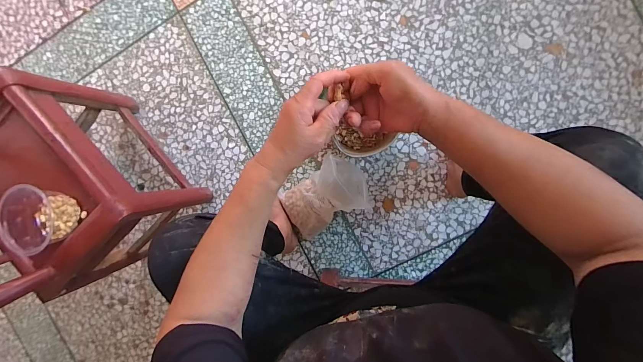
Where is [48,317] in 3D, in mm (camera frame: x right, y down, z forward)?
(-852, 426, 919)

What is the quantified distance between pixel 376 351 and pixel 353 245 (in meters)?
0.519

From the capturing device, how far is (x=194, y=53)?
32.02 inches

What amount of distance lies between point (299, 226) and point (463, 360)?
0.551 m

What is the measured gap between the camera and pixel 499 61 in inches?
28.44

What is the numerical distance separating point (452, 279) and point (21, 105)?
79.8cm

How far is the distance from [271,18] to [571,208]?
775 mm

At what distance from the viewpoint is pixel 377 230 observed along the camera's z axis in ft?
2.599

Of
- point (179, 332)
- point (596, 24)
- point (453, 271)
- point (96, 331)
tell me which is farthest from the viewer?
point (96, 331)

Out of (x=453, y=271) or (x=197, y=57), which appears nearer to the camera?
(x=453, y=271)

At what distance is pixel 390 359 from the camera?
27.3cm

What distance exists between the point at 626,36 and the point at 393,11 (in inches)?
20.94

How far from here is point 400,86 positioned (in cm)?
30.3

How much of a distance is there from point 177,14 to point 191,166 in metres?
0.419

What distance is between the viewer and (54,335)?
93.1 cm

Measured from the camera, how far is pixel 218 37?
0.802 meters

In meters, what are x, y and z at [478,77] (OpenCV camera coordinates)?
(0.389, -0.257, 0.732)

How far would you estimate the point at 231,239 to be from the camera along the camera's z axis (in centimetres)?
33.2

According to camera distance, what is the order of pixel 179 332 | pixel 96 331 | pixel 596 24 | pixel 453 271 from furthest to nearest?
pixel 96 331 > pixel 596 24 > pixel 453 271 > pixel 179 332

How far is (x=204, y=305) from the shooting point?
0.322 m

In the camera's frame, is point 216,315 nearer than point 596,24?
Yes

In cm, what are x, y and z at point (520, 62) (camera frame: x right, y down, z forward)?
(48.3, -28.8, 71.6)

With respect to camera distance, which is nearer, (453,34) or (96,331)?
(453,34)
